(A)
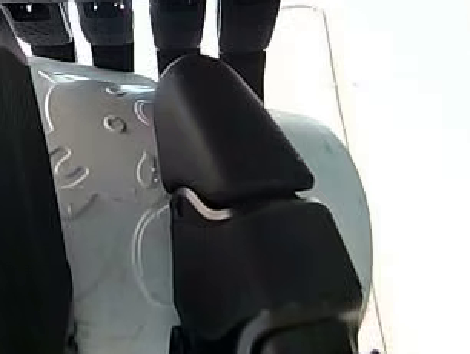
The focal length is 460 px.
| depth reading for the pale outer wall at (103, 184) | 86 mm |
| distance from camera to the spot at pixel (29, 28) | 113 mm |
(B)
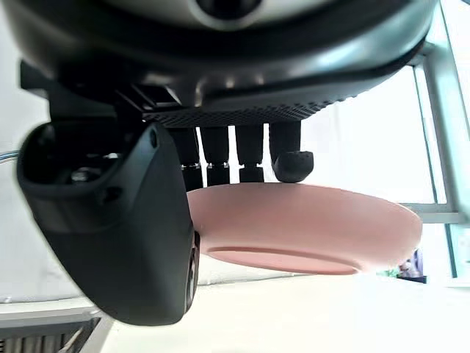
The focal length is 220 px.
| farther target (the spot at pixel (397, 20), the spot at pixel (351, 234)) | the spot at pixel (351, 234) |
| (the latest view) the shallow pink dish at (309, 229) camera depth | 93 mm |
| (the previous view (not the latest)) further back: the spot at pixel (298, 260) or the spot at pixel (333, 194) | the spot at pixel (333, 194) |
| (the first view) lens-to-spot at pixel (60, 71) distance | 102 mm |
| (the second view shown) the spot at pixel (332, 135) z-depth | 775 mm |
